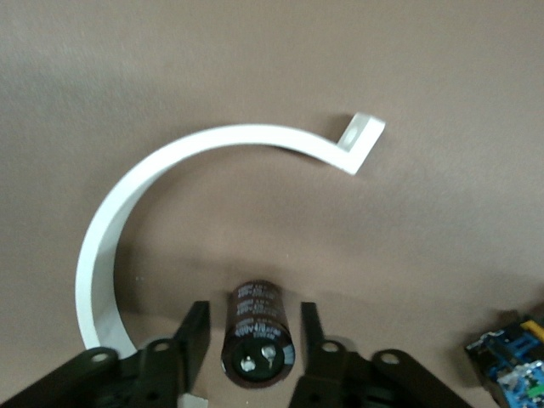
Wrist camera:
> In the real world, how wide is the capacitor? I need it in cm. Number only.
2.6
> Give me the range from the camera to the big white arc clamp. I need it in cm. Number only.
13.3
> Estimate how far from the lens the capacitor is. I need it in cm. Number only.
12.6
